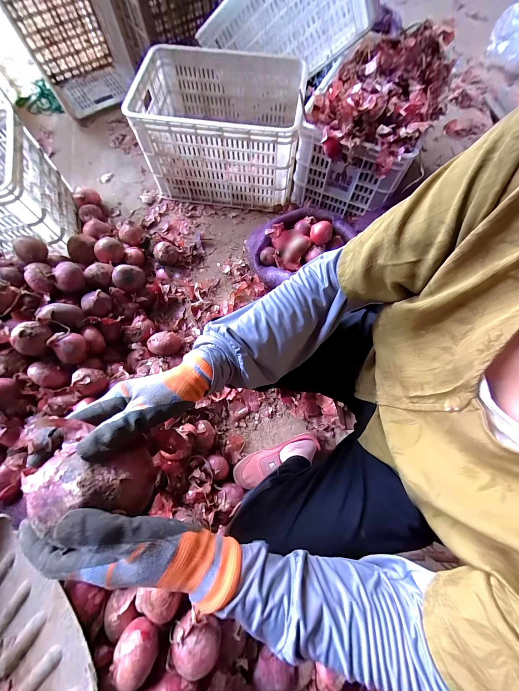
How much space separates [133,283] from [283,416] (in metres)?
0.627

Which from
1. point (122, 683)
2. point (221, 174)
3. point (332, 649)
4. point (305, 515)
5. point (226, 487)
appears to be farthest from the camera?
point (221, 174)

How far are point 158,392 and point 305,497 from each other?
0.813ft

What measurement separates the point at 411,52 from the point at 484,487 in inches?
44.72

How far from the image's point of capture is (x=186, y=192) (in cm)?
100.2

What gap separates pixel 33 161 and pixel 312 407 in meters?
1.189

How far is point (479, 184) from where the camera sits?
186mm

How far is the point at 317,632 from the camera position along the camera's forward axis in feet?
0.687

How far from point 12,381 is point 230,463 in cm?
57.3

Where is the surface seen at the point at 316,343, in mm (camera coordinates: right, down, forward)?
(78, -3, 343)

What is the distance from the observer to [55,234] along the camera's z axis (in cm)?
83.2

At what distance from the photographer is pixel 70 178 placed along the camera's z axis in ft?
3.435

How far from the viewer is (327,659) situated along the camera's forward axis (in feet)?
0.678

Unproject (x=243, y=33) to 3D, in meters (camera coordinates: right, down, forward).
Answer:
(-0.052, -1.014, 0.810)

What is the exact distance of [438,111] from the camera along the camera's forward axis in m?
0.721

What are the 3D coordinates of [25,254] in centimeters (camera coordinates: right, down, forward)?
(-74.3, -28.7, 79.2)

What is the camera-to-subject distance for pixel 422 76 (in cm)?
74.1

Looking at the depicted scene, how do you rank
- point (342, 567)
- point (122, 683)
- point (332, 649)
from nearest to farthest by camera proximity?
point (332, 649)
point (342, 567)
point (122, 683)

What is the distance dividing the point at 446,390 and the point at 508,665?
18.4 cm

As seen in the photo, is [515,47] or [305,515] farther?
[515,47]

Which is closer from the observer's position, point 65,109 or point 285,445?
point 285,445

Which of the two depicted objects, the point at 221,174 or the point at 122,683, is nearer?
the point at 122,683

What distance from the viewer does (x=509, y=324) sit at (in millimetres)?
182
